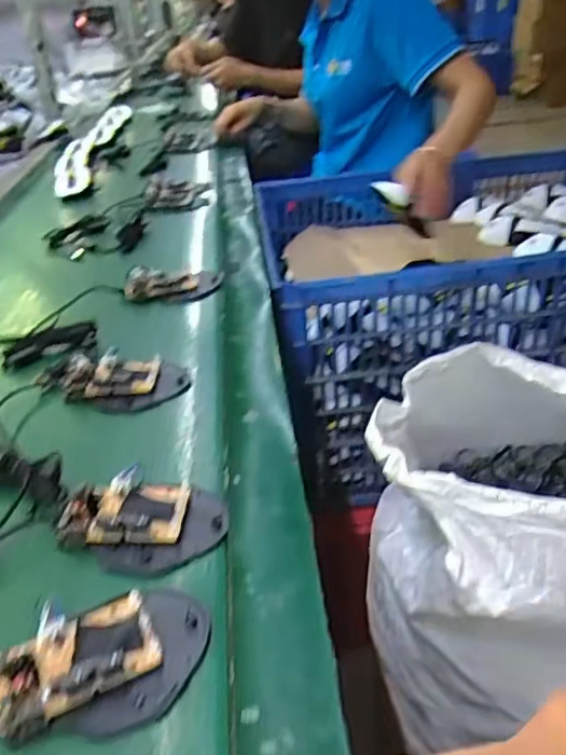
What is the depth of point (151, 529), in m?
0.390
